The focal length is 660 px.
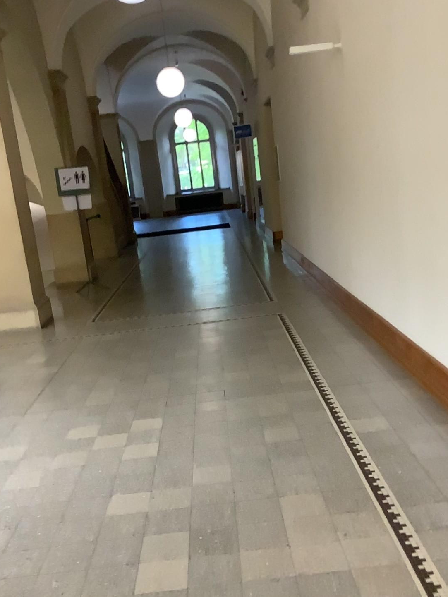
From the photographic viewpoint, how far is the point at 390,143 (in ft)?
14.2

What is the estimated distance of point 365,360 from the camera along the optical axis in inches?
190

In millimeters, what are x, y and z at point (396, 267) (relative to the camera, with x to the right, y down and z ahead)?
(1176, -210, 4501)

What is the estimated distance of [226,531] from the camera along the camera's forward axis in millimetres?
2747

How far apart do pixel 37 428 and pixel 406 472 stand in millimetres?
2299

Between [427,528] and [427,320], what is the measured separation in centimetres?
167

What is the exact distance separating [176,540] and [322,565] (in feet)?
2.06

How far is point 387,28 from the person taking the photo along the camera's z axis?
417 cm

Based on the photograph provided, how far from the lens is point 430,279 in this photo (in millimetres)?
3854

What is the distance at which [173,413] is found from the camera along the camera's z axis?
4.20 metres

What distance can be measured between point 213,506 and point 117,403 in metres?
1.65

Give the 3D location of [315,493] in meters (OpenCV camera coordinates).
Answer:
(0.42, 0.89, 2.98)

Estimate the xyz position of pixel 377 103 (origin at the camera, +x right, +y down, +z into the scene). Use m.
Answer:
(1.05, -1.33, 4.52)

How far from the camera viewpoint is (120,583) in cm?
245

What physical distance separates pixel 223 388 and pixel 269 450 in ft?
3.67

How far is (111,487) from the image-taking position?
10.7 ft

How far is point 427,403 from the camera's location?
391 cm
